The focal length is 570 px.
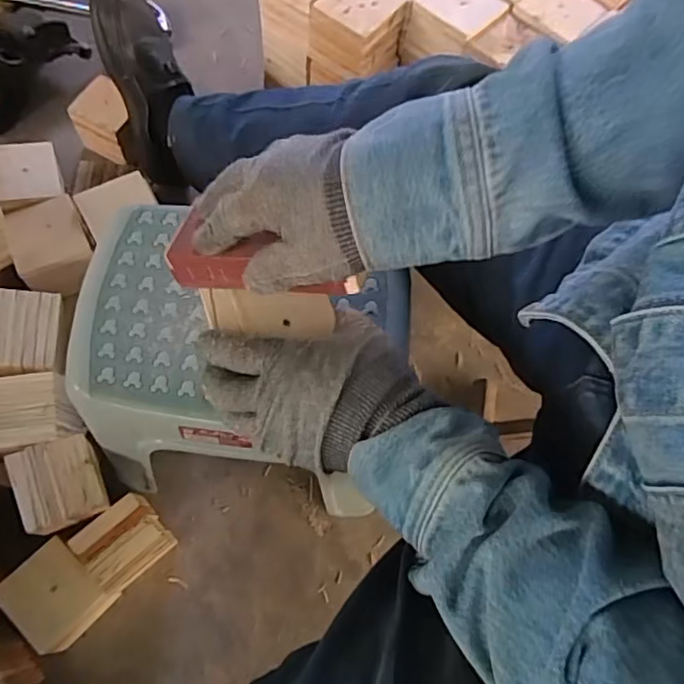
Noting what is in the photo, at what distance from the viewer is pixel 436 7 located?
2.691 feet

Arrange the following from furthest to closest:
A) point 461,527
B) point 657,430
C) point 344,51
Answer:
point 344,51 → point 461,527 → point 657,430

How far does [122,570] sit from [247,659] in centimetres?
19.7

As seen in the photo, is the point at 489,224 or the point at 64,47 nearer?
the point at 489,224

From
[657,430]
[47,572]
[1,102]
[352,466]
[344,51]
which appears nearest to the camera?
[657,430]

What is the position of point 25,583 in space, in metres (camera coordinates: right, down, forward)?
(-0.371, 0.285, 0.620)

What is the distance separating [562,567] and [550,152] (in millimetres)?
207

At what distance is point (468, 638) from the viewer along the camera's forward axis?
0.292 metres

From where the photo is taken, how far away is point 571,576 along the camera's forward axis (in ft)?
0.924

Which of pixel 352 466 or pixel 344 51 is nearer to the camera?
pixel 352 466

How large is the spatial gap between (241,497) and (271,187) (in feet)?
1.723

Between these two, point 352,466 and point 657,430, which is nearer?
point 657,430

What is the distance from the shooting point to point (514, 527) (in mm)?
289

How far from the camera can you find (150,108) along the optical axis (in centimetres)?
85.5

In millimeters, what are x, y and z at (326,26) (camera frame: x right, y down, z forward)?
(-25, -412, 804)

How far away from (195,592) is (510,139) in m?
0.653

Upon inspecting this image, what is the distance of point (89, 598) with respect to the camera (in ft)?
2.050

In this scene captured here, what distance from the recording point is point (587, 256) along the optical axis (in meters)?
0.430

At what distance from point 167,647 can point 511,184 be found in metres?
0.677

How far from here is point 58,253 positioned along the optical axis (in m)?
0.714

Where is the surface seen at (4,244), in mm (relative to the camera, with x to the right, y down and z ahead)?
(-412, -116, 681)

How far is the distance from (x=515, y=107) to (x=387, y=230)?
8.6 cm

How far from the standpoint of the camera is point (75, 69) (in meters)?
1.023
